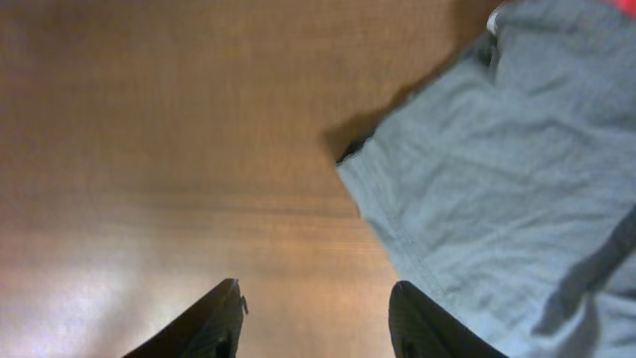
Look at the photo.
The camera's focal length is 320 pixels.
### Is the grey garment at column 489, row 177 found on the right side of the jaws from the camera's view? Yes or no?
Yes.

### Along the direction of approach, how far does the grey garment at column 489, row 177 lie ahead of the tips?
19.8 cm.

